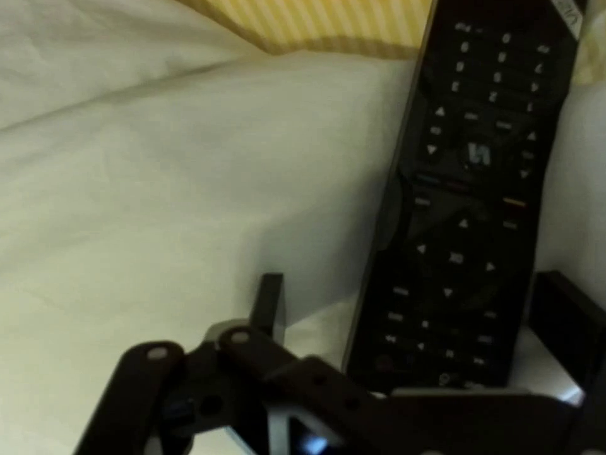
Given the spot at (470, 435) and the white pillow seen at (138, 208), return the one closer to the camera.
the spot at (470, 435)

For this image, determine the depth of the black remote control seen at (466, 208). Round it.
15 centimeters

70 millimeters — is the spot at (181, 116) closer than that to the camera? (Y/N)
N

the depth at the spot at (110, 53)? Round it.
18 centimeters

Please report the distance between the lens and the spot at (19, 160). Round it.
16 centimeters

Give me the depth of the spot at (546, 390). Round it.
14 centimeters

